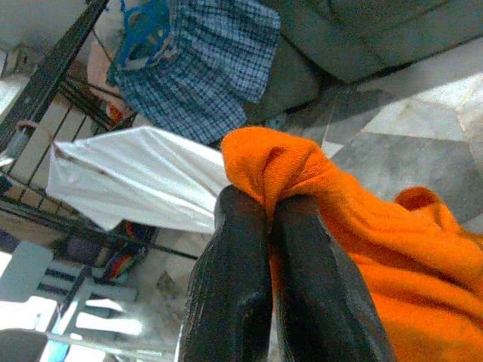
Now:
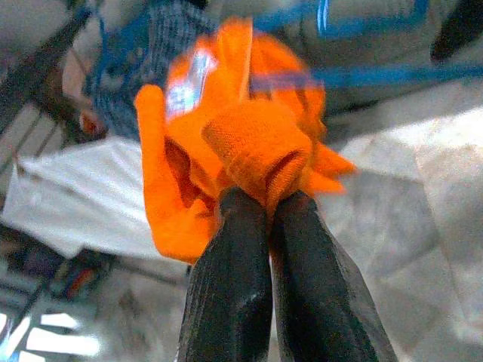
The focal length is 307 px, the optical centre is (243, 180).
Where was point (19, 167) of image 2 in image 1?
[56, 149]
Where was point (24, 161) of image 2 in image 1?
[60, 145]
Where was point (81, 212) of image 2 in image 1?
[115, 191]
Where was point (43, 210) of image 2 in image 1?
[80, 191]
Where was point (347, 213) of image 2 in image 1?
[384, 181]
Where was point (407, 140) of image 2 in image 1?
[447, 100]
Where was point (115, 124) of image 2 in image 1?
[141, 106]
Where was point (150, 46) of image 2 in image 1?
[171, 24]
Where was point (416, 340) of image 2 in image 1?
hidden
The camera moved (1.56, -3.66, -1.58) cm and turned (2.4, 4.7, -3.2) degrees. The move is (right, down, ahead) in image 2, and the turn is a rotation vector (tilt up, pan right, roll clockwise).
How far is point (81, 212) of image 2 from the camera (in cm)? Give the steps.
In image 1: (115, 191)
Lens distortion: small
With the camera's turn undone = (115, 191) rotated by (-2.4, -4.7, 3.2) degrees = (83, 196)
Shift in y = 196 − 212 = -16 px
Pixels from centre = 196 − 180 = 16 px
Depth = (focal length × move down − pixels from centre × move ahead) / shift = (307 × (-3.66) − 16 × (-1.58)) / (-16) = (-1123.62 − (-25.28)) / (-16) = -1098.34 / (-16) = 68.6 cm
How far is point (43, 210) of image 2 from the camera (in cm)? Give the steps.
In image 1: (80, 191)
Lens distortion: small
With the camera's turn undone = (80, 191) rotated by (-2.4, -4.7, 3.2) degrees = (45, 194)
Shift in y = 194 − 210 = -16 px
Pixels from centre = 194 − 180 = 14 px
Depth = (focal length × move down − pixels from centre × move ahead) / shift = (307 × (-3.66) − 14 × (-1.58)) / (-16) = (-1123.62 − (-22.12)) / (-16) = -1101.5 / (-16) = 68.8 cm
